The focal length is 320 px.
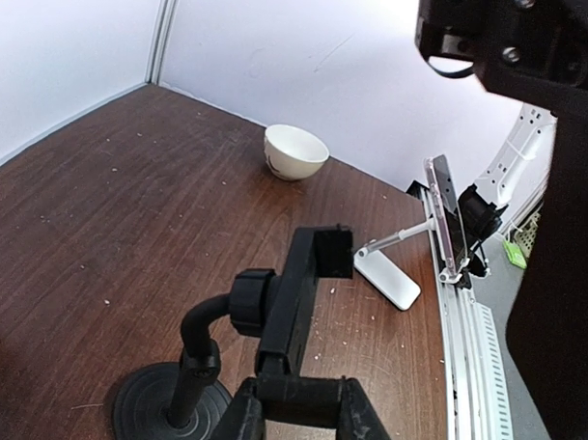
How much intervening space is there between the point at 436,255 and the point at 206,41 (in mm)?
681

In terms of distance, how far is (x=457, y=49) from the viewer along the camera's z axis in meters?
0.115

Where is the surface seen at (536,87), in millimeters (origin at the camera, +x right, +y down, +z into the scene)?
(81, -45, 82)

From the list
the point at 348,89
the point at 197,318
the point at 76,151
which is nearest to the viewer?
the point at 197,318

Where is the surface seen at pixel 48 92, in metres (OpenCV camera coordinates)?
(-0.416, -0.219, 0.416)

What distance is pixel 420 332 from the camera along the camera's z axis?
414mm

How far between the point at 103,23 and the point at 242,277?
619 millimetres

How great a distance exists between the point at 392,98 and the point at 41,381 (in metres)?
0.745

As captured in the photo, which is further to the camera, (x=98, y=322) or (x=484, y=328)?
(x=484, y=328)

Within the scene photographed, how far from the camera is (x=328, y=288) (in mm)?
416

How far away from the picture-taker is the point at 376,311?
415 mm

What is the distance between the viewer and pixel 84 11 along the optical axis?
401 millimetres

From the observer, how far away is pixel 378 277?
45.4cm

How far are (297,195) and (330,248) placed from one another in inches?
16.30

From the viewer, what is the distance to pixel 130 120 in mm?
541

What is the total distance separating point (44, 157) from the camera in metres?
0.391

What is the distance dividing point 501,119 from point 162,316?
29.38 inches

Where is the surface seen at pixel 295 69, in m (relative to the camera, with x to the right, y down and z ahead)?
(0.004, -0.328, 0.662)

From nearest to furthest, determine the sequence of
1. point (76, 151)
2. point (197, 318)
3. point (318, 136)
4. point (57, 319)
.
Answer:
point (197, 318), point (57, 319), point (76, 151), point (318, 136)

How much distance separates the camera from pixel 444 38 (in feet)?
0.367

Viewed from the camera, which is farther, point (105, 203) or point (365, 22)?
point (365, 22)

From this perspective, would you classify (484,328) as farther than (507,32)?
Yes

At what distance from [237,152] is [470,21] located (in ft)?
1.684
